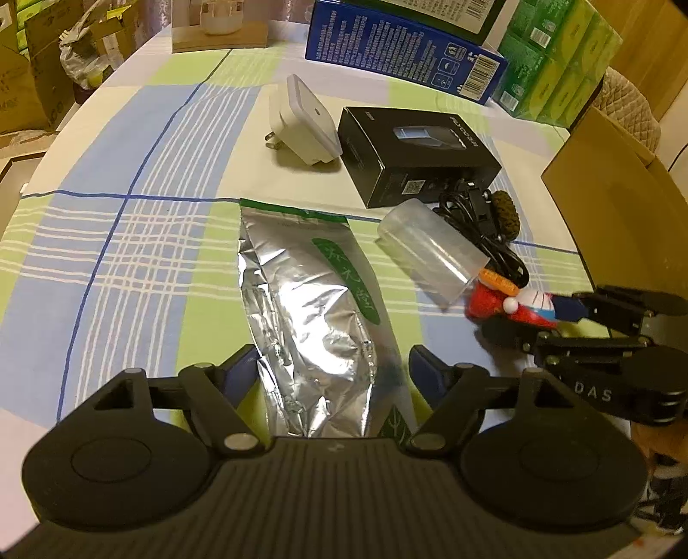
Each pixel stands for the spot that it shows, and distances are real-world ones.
The spot at pixel (113, 114) and the spot at pixel (220, 106) are 11.8 centimeters apart.
The segment joining the spot at pixel (230, 411) and the spot at pixel (314, 397) has a length of 5.7 centimeters.
The camera is separated from the spot at pixel (220, 106) by 27.2 centimeters.
The camera sees the spot at pixel (314, 397) at a depth of 12.4 centimeters.
The spot at pixel (202, 17) lies at a distance from the spot at pixel (201, 196) of about 28.9 centimeters.
